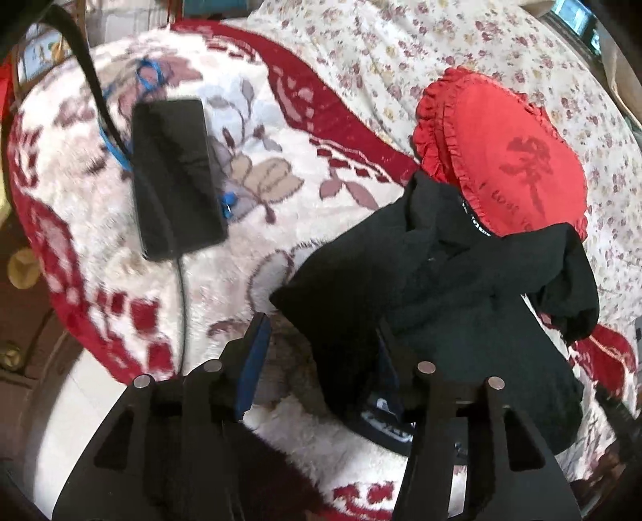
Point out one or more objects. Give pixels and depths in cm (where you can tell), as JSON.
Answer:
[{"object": "blanket", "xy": [281, 132], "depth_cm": 29.4}, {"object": "black phone-like slab", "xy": [173, 180], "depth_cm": 17.3}, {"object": "red ruffled cushion", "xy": [514, 160], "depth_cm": 26.9}, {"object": "black pants", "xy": [462, 289]}]

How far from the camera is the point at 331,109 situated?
33.6 centimetres

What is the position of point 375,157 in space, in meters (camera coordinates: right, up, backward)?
(0.084, 0.154, -0.333)

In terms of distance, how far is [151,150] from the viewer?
6.34 inches

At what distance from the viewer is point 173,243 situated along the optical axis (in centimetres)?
16.9

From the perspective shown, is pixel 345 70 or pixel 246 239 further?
pixel 345 70

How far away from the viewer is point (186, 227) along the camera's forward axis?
0.579 feet

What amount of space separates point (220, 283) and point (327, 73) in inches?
17.72

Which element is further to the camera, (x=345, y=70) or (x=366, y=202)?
(x=345, y=70)

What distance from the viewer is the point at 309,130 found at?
1.047ft

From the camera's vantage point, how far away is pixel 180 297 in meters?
0.161

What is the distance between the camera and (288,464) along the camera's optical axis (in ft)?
0.429

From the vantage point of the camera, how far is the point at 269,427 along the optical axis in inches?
5.38

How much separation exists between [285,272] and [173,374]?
0.384ft

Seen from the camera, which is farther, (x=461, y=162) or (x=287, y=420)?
(x=461, y=162)

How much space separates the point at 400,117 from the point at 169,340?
0.491m

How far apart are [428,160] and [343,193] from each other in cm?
19.9

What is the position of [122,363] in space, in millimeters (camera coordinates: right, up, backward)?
(-158, -82, -141)
